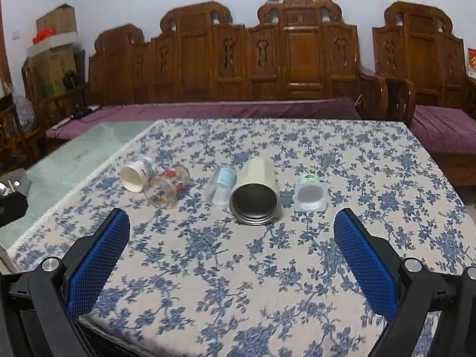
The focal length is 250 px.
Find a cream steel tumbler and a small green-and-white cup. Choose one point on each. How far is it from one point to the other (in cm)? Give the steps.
Cream steel tumbler: pixel (256, 193), depth ~ 46.1 cm
Small green-and-white cup: pixel (310, 195), depth ~ 45.3 cm
Gap in the image plane ~ 10.3 cm
Depth gap = 46.1 - 45.3 = 0.8 cm
Distance = sqrt(gap in the image plane**2 + depth gap**2) = sqrt(10.3**2 + 0.8**2) = 10.3 cm
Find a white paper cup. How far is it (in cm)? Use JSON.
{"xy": [137, 175], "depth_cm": 56.6}
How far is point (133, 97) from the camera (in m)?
1.850
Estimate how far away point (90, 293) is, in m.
0.070
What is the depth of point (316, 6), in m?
1.317
